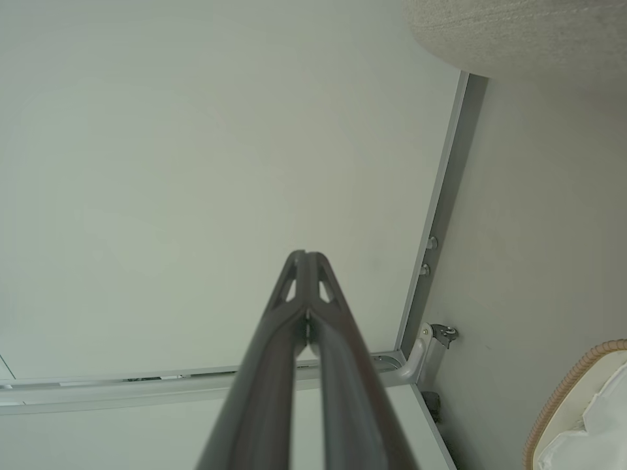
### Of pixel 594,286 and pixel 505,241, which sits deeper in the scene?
Pixel 505,241

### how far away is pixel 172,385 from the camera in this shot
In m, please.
0.907 meters

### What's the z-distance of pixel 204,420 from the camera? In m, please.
0.813 meters

